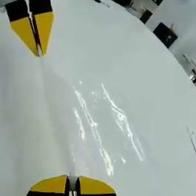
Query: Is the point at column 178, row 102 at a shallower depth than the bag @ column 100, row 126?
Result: No
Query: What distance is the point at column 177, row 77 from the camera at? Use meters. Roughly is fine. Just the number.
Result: 0.76
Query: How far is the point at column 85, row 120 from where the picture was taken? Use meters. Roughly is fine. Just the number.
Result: 0.24
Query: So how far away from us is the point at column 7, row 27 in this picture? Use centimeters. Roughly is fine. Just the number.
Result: 27
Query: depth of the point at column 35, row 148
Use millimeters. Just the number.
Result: 166
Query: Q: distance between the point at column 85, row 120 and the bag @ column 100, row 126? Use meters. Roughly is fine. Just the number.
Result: 0.03
